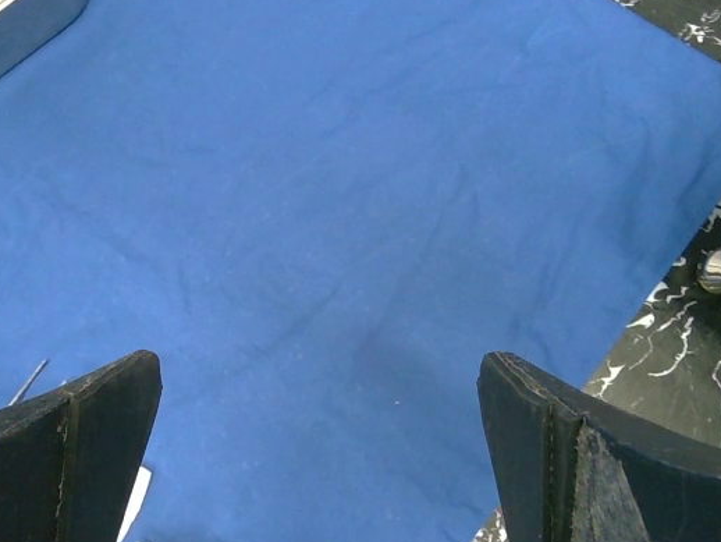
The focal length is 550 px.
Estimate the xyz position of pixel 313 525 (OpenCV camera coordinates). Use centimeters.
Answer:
(-2.6, 14.2, 29.7)

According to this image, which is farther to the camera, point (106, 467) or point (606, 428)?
point (106, 467)

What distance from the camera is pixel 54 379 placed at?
32.7cm

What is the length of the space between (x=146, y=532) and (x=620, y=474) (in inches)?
12.01

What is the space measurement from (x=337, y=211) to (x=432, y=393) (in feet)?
0.39

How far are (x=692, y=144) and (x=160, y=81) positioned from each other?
324mm

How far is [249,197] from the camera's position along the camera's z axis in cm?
33.6

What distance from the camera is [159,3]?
1.204 feet

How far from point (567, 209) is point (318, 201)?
0.473ft

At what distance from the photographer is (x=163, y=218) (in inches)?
13.34

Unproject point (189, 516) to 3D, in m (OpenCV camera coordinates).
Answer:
(-0.098, 0.141, 0.304)

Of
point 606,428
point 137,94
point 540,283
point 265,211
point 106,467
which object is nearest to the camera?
point 606,428

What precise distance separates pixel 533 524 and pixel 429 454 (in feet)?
0.65

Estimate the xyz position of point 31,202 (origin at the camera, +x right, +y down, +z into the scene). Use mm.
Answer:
(-213, -44, 350)

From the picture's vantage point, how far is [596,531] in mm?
83

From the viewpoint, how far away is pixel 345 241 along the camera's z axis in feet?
1.07

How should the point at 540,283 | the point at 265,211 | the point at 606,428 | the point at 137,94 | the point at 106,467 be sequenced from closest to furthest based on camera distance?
the point at 606,428 < the point at 106,467 < the point at 540,283 < the point at 265,211 < the point at 137,94

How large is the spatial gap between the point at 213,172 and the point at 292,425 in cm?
16.2

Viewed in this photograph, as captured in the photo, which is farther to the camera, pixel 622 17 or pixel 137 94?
pixel 137 94

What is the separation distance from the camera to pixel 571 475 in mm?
92

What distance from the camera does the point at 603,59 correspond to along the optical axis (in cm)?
33.0

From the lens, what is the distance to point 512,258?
0.31 m

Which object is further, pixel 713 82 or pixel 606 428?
pixel 713 82
